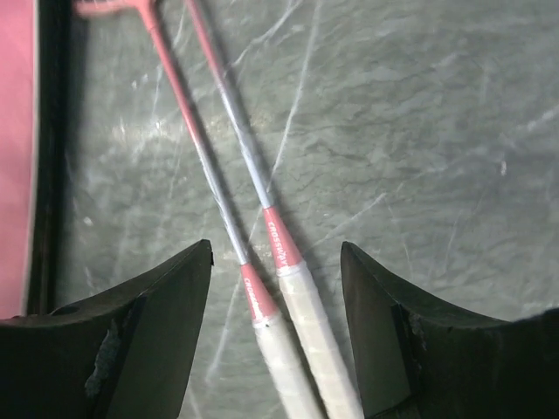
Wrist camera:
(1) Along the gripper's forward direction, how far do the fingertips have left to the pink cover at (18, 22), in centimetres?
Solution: The pink cover at (18, 22) is 18.9 centimetres ahead.
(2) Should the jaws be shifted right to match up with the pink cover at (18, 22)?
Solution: No
